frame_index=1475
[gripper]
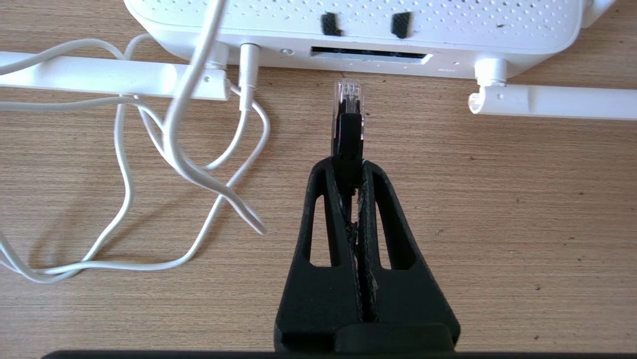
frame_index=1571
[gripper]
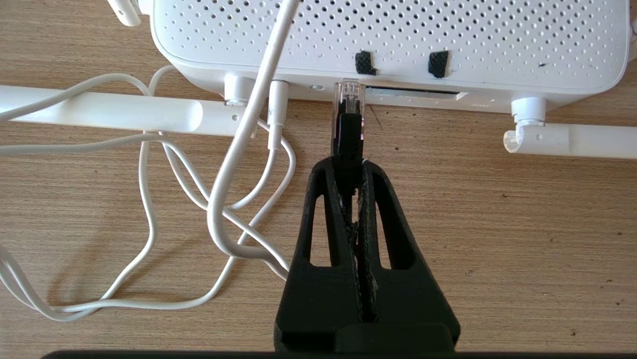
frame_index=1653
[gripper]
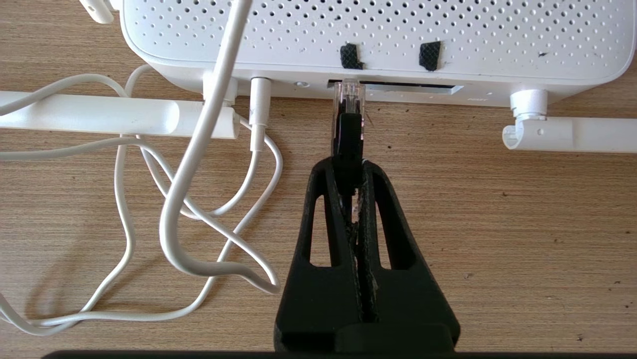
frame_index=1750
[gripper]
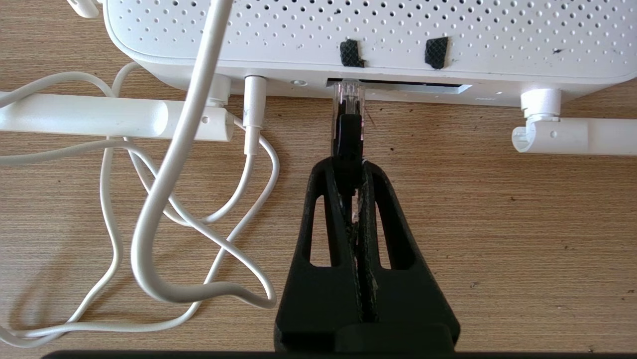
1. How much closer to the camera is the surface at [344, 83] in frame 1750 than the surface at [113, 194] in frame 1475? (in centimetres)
4.7 cm
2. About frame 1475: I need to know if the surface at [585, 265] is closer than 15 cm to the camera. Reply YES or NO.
NO
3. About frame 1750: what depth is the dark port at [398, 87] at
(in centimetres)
About 14.2 cm
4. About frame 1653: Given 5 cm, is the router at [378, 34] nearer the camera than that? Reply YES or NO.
NO
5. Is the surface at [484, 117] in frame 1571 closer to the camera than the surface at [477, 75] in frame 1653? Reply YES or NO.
NO
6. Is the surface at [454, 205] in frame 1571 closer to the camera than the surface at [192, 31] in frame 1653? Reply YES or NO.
NO
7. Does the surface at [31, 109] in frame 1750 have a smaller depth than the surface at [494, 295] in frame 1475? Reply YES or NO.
YES
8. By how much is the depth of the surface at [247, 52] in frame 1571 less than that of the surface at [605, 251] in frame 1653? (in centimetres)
3.7 cm
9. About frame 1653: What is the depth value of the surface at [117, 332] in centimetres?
About 16.0 cm
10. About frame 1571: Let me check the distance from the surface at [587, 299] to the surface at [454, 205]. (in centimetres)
About 9.4 cm
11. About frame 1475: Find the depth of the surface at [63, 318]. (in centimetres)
About 17.1 cm
